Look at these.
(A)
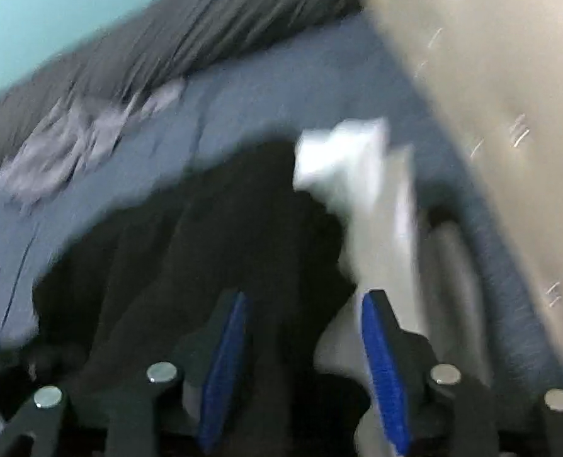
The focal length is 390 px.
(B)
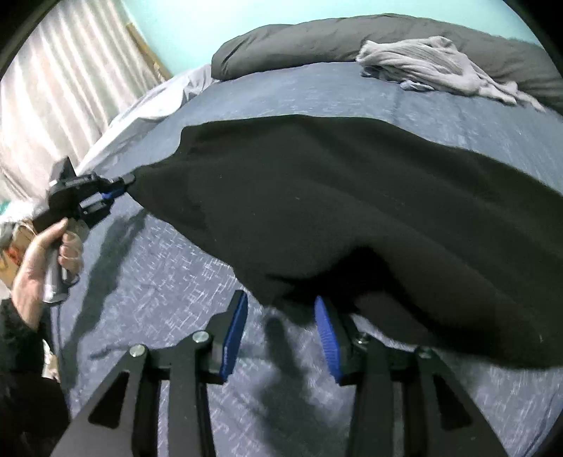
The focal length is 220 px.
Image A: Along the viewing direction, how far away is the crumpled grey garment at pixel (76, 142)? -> Approximately 874 mm.
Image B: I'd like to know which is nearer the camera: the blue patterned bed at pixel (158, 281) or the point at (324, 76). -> The blue patterned bed at pixel (158, 281) is closer to the camera.
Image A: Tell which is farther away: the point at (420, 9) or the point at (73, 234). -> The point at (73, 234) is farther.
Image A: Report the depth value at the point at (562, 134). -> 177 mm, roughly.
